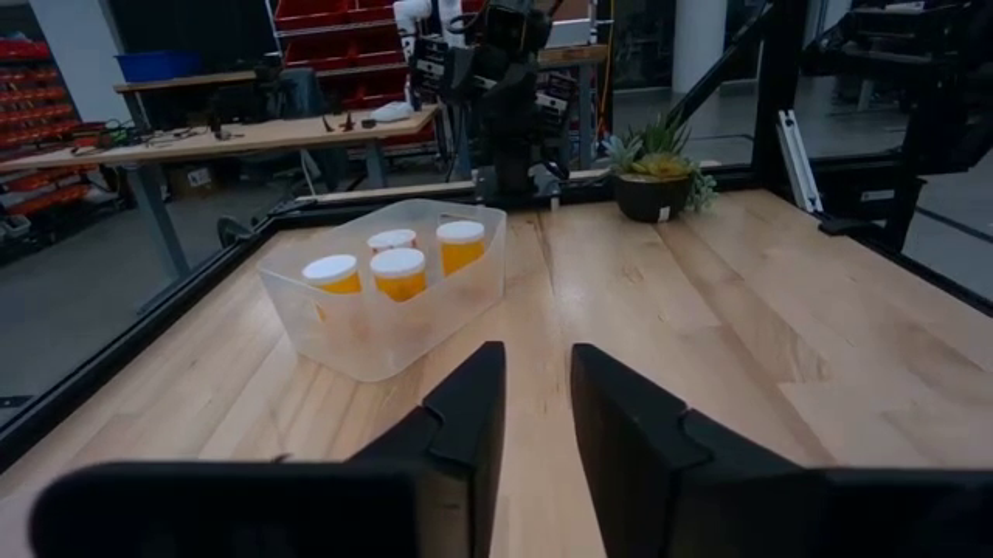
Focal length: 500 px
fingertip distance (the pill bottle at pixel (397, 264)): 32.7 centimetres
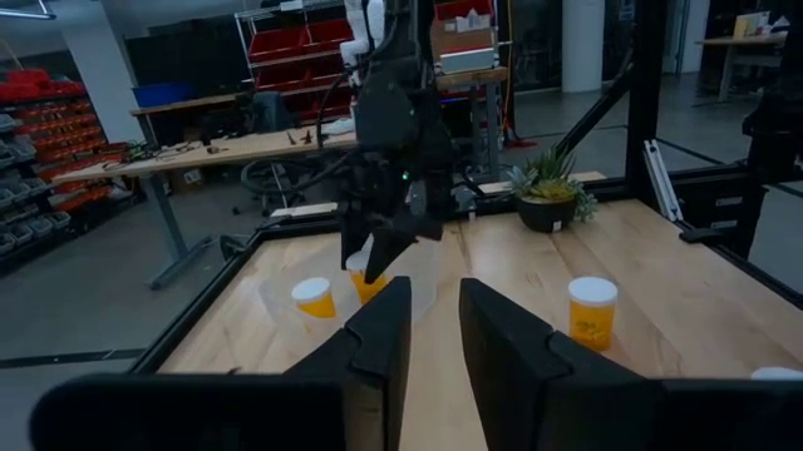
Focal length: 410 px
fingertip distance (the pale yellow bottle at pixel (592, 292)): 34.7 centimetres
